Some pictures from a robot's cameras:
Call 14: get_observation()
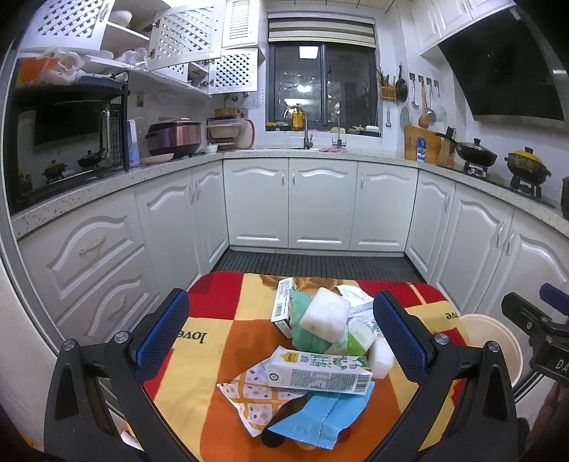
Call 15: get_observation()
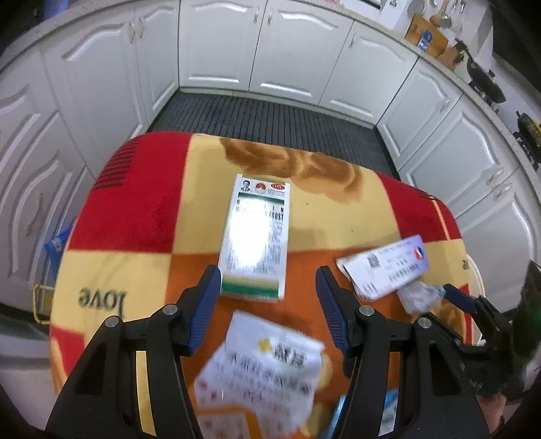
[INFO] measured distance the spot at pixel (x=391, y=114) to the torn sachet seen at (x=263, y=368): 1.502 metres
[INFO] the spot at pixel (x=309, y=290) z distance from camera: 0.175 metres
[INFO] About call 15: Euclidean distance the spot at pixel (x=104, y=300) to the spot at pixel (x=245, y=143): 0.230 metres
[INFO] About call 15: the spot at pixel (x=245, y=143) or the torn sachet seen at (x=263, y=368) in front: the torn sachet seen at (x=263, y=368)
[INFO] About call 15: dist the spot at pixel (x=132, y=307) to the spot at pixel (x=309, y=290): 0.157 metres
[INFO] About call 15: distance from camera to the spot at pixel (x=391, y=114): 1.075 metres
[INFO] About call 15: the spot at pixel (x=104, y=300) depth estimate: 0.133 metres
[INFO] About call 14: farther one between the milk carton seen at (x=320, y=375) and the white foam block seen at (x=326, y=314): the white foam block
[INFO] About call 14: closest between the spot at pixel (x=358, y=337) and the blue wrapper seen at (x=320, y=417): the blue wrapper seen at (x=320, y=417)
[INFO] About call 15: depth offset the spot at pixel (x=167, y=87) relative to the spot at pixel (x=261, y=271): 0.747 metres
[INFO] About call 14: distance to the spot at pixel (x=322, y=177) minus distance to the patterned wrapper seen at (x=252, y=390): 1.200 metres
